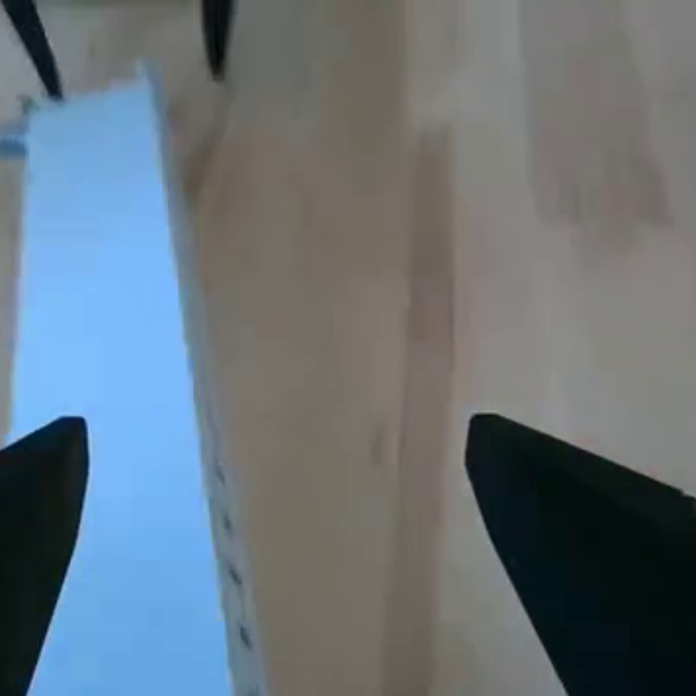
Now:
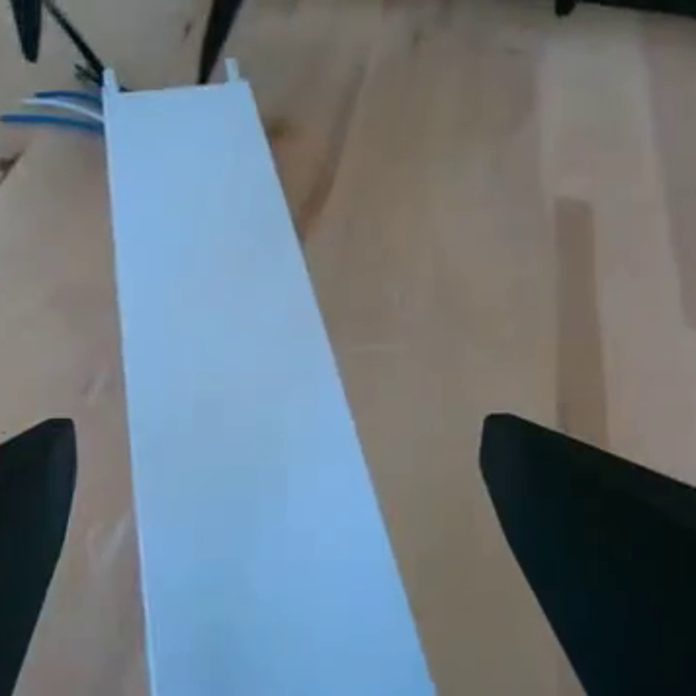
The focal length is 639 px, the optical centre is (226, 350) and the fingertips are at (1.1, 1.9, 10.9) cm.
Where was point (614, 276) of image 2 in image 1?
[471, 189]
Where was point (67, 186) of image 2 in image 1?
out of view
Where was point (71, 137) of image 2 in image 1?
out of view
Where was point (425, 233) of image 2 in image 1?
[295, 188]
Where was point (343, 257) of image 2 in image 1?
[221, 225]
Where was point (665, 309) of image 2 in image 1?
[519, 212]
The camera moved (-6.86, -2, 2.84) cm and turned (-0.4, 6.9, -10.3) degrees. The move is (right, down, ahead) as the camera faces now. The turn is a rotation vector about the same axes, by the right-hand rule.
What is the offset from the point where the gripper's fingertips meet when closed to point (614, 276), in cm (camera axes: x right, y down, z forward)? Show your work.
In image 1: (471, 189)
Lens distortion: small
With the camera's turn undone = (471, 189) rotated by (0.4, -6.9, 10.3) degrees = (411, 229)
Parallax in x = 411 − 614 = -203 px
Pixels from centre = 411 − 226 = 185 px
Depth = (focal length × move right − pixels from centre × move ahead) ÷ parallax = (639 × (-6.86) − 185 × 2.84) ÷ (-203) = (-4383.54 − 525.4) ÷ (-203) = -4908.94 ÷ (-203) = 24.2 cm
Right of the camera ≈ 14.9 cm
Down from the camera ≈ -2.8 cm
From the fingertips = (right, down, depth) − fingertips = (14.9, -2.8, 24.2) − (1.1, 1.9, 10.9) = (13.8, -4.7, 13.3) cm
Between the fingers? no
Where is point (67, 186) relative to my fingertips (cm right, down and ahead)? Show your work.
In image 1: out of view, so can't triangulate
Estimated depth ≈ 26.2 cm
Right of the camera = (x − centre x) × depth ÷ focal length = (67 − 226) × 26.2 ÷ 639 = -6.5 cm
Down from the camera = (y − centre y) × depth ÷ focal length = (186 − 350) × 26.2 ÷ 639 = -6.7 cm
From the fingertips = (right, down, depth) − fingertips = (-6.5, -6.7, 26.2) − (1.1, 1.9, 10.9) = (-7.6, -8.6, 15.3) cm
Between the fingers? no
